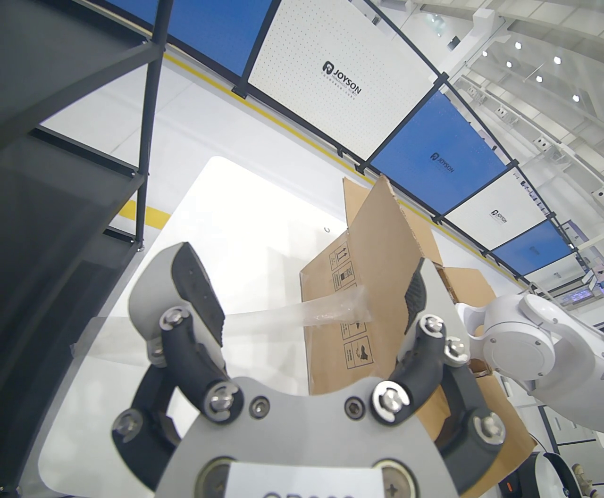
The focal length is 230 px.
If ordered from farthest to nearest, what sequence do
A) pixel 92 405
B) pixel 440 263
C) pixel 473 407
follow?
1. pixel 440 263
2. pixel 92 405
3. pixel 473 407

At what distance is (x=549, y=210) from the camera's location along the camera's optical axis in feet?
9.336

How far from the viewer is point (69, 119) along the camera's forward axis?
1011mm

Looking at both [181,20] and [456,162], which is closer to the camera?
[181,20]

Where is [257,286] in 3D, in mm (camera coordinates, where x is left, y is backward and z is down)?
(91, -414, 67)

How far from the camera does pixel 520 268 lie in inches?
149.09

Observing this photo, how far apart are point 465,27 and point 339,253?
14.544ft

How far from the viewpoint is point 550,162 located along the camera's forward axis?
334.8 cm

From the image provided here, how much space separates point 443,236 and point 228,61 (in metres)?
3.066

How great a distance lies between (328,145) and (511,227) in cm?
294.9

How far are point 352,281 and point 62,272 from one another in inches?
22.20

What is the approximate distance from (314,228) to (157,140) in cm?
124.1

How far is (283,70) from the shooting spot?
1.894 meters

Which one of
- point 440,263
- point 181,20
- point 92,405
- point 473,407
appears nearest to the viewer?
point 473,407

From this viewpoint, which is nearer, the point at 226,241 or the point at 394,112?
the point at 226,241

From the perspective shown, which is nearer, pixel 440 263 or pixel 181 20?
pixel 440 263

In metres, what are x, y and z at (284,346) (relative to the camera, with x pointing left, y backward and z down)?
(0.038, -0.382, 0.166)

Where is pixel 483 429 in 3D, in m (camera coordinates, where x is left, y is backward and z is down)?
(-0.051, -0.060, 0.052)

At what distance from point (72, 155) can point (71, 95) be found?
428mm

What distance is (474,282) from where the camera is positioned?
1.708 ft

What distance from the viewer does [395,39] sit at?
1.710 meters

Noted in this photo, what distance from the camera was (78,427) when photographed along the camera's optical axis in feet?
0.686

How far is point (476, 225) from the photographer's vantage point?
316.4cm
